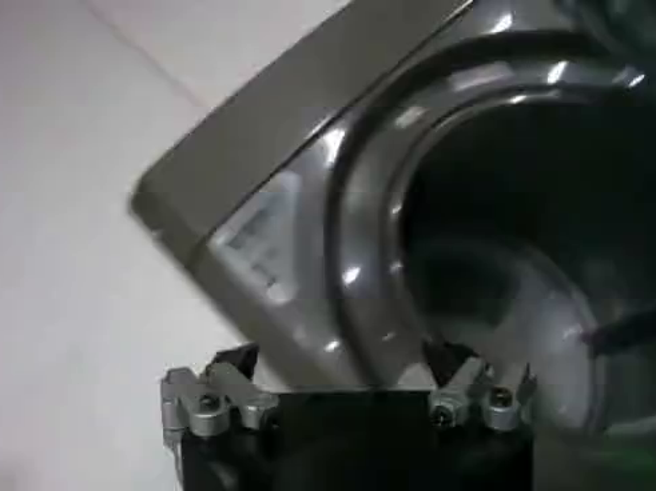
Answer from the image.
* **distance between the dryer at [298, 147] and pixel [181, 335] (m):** 1.0
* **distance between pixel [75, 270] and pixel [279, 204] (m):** 1.2
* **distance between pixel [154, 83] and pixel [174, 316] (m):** 1.0
